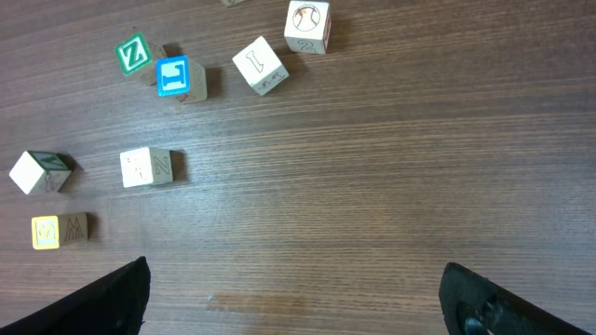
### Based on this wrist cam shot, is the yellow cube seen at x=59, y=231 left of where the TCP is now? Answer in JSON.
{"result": true}

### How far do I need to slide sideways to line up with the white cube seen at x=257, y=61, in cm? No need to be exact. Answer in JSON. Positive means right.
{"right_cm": -3}

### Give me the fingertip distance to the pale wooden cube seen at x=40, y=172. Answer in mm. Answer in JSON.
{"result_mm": 295}

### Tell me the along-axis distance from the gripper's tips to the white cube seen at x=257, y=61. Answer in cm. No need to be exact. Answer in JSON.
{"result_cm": 17}

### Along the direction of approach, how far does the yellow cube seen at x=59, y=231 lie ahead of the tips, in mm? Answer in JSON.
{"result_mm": 147}

